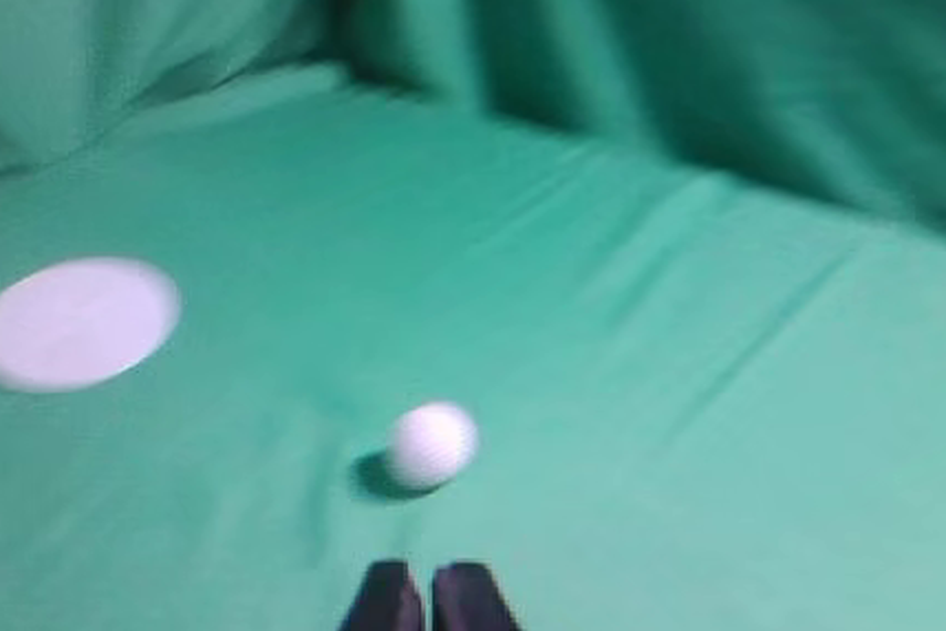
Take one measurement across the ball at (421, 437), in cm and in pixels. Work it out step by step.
Real span ≈ 4.0 cm
Edges: (402, 418), (458, 474)
Apparent span = √((458 - 402)² + (474 - 418)²) = 79 px
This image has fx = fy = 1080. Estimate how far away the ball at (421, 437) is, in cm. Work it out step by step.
Distance = focal length · real span / apparent span = 1080 · 4.0 / 79 = 54.7 cm
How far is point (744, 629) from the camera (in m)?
0.473
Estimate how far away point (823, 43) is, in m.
0.749
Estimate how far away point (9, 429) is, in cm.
62.8
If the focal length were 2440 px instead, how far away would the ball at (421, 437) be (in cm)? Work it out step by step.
Distance = focal length · real span / apparent span = 2440 · 4.0 / 79 = 123.5 cm
